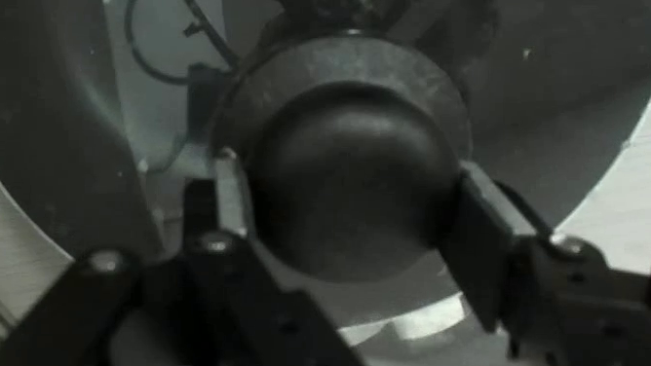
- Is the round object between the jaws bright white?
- No, it's dark, nearly black.
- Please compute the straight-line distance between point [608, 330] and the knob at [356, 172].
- Roughly 6.4 centimetres
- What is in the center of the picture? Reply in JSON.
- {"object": "dark round knob-like object"}
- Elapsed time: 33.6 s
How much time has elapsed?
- The elapsed time is 33.6 s.
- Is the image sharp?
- No, it looks somewhat blurry, especially the gripper parts in the foreground.
